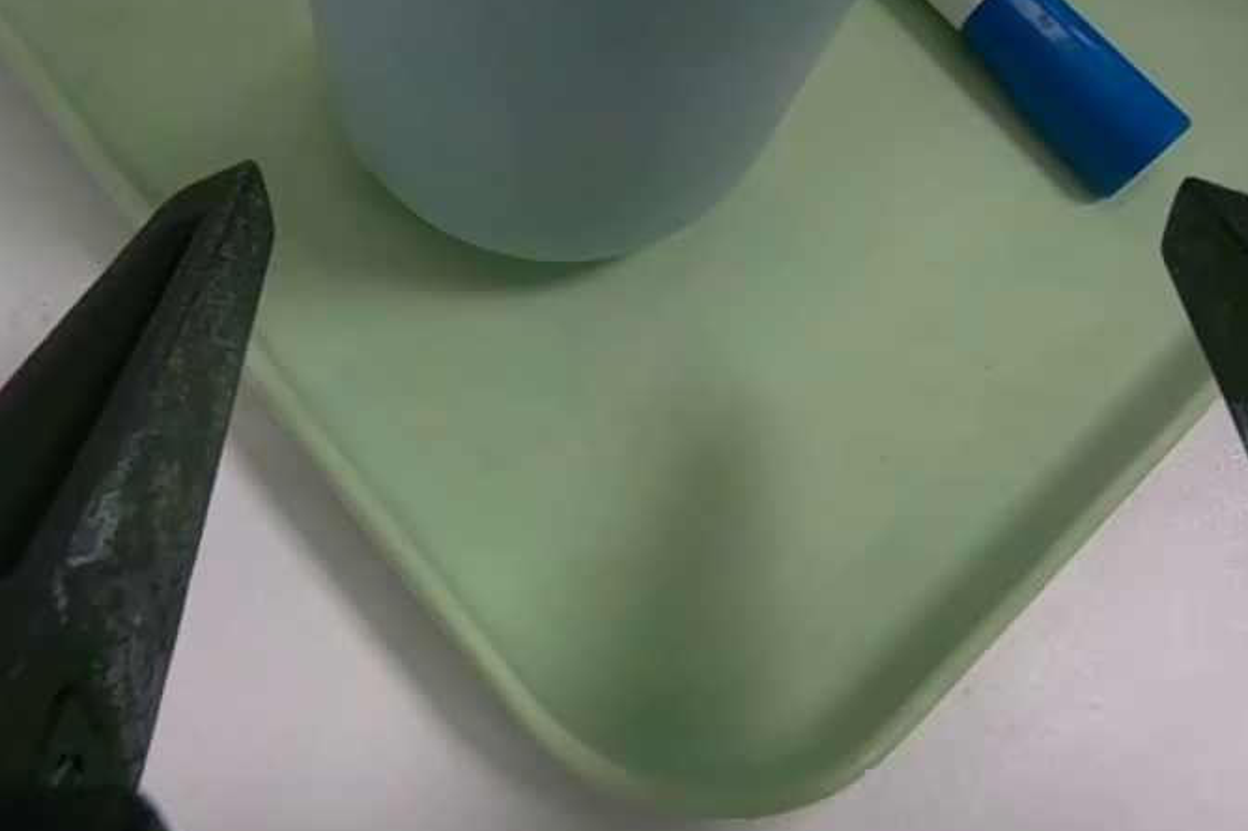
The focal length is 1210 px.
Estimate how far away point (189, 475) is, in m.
0.10
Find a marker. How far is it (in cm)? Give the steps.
Pixel: (1095, 109)
Edge pixels: (991, 72), (1062, 1)
Size in the image = √((1062 − 991)² + (72 − 1)²) = 100 px
Real size ≈ 1.6 cm
Distance = focal length × real size ÷ size in the image = 1210 × 1.6 ÷ 100 = 19.4 cm
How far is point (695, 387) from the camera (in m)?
0.18
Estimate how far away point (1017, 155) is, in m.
0.20
